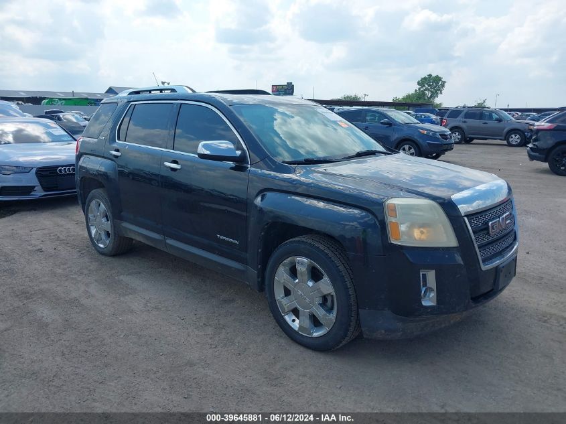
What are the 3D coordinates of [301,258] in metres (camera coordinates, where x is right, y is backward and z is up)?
(0.13, -3.46, -0.34)

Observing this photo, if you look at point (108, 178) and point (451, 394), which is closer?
point (451, 394)

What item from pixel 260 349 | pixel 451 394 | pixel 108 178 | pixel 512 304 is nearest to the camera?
pixel 451 394

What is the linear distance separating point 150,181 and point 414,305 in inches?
114

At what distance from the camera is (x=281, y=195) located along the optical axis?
357cm

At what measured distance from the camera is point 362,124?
15.4m

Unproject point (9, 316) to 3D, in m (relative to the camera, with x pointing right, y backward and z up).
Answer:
(-2.42, -4.17, -0.92)

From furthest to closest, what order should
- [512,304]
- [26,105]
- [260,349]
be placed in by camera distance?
[26,105], [512,304], [260,349]

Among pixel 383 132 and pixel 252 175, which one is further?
pixel 383 132

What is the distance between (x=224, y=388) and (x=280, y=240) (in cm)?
124

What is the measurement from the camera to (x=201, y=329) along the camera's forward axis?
3914 mm

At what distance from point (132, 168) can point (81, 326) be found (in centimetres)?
173

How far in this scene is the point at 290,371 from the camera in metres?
3.29

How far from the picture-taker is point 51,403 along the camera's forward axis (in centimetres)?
295

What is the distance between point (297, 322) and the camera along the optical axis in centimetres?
363

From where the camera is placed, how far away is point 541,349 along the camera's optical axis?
349cm

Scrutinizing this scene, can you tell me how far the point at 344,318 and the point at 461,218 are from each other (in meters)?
1.03

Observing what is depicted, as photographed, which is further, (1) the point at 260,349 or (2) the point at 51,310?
(2) the point at 51,310

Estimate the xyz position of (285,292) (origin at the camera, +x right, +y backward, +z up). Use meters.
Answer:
(0.02, -3.68, -0.63)

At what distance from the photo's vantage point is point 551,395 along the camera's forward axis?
2.94m

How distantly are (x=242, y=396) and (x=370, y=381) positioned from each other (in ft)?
2.81

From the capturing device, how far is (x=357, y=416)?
280cm

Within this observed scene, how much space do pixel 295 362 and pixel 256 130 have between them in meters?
1.92
